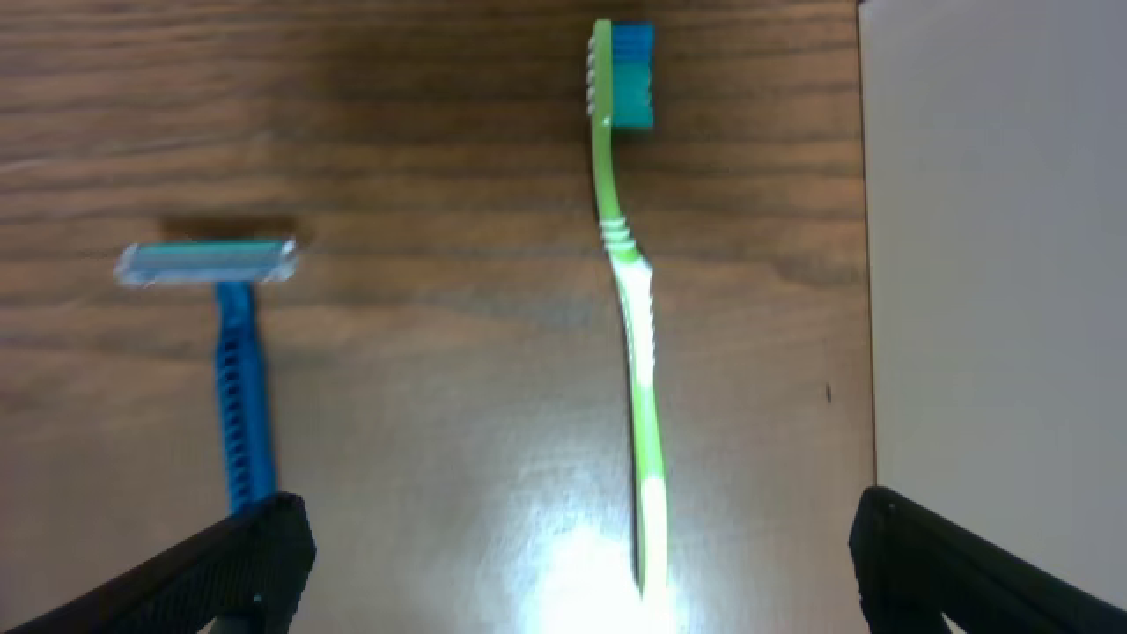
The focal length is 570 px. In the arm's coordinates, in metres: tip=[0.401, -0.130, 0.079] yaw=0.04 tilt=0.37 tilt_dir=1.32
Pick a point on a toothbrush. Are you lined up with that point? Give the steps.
Toothbrush: pixel (620, 108)
Going straight down, the gripper lands at: (533, 395)
Offset right in the image: about 0.025 m
Offset up in the image: about 0.087 m
Image right, in the arm's axes = (cos(yaw), sin(yaw)) = (cos(0.04), sin(0.04)) = (0.999, 0.040)
Image up, in the arm's axes = (-sin(yaw), cos(yaw)) = (-0.040, 0.999)
Move = offset right * image right + offset up * image up = 0.025 * (0.999, 0.040) + 0.087 * (-0.040, 0.999) = (0.021, 0.088) m
Target = tip + move = (0.401, -0.130) + (0.021, 0.088) = (0.422, -0.042) m
Length of the move = sqrt(0.021^2 + 0.088^2) = 0.090 m
Lined up (within 0.02 m)? 0.090 >= 0.02, so no
